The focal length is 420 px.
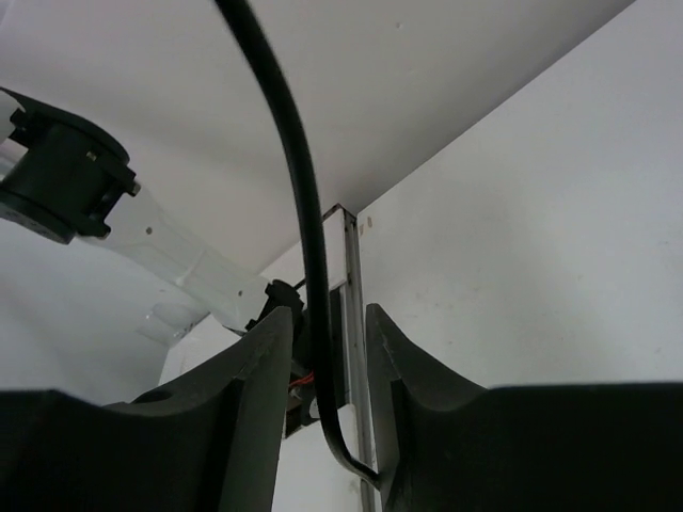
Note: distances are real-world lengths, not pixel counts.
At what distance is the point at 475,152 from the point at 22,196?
0.515 meters

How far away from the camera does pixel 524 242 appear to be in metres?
0.439

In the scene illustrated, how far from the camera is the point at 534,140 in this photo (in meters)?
0.512

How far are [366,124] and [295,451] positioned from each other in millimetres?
512

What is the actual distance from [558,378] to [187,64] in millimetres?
620

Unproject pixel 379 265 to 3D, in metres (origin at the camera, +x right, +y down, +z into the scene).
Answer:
(0.051, 0.008, 0.608)

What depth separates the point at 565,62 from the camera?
54.8 cm

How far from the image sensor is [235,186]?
2.472ft

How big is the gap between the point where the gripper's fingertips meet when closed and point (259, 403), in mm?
66

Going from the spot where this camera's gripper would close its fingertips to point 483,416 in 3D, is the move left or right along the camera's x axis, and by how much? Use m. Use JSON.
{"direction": "right", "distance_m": 0.016}

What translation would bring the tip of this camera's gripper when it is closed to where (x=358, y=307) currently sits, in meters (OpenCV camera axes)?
(0.025, 0.049, 0.443)

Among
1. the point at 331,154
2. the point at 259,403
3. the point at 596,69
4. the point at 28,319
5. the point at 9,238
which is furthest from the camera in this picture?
the point at 28,319

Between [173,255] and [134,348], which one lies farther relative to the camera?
[134,348]

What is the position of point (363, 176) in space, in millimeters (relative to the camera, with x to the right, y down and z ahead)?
(36, -152, 775)

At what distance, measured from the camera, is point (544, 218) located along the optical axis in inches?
17.19

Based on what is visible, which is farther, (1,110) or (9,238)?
(9,238)

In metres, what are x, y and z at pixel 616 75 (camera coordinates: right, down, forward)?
(0.308, -0.208, 0.471)

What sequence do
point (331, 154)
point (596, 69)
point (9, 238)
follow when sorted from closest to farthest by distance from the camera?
point (596, 69) → point (331, 154) → point (9, 238)

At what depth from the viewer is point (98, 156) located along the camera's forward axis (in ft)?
1.166

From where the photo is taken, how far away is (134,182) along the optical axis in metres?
0.381

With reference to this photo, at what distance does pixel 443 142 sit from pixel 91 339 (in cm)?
97.9

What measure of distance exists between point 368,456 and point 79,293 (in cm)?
84.3

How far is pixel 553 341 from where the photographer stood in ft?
1.177

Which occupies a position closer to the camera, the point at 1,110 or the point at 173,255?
the point at 1,110

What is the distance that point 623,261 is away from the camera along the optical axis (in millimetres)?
351

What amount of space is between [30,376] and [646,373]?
4.482 ft

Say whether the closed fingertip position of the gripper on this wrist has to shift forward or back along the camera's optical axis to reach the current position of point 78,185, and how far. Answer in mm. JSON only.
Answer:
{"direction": "forward", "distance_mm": 193}
